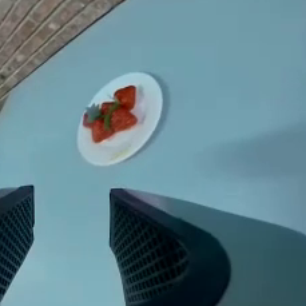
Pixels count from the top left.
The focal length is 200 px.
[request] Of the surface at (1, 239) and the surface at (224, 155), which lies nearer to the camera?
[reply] the surface at (1, 239)
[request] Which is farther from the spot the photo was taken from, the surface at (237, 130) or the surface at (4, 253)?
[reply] the surface at (237, 130)
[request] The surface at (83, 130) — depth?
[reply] about 12.7 in
